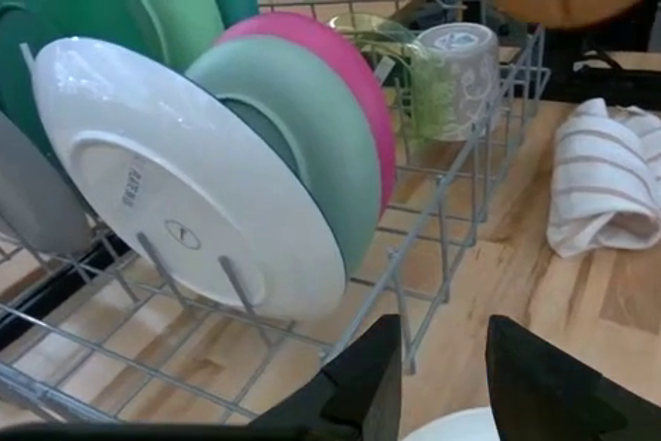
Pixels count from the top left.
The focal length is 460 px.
If this photo were printed and then turned round through a full circle, which side would the white plate at (181, 177) be on, left or right?

left

When the white plate at (181, 177) is dragged toward the photo's centre, which side of it trails, left or right?

left

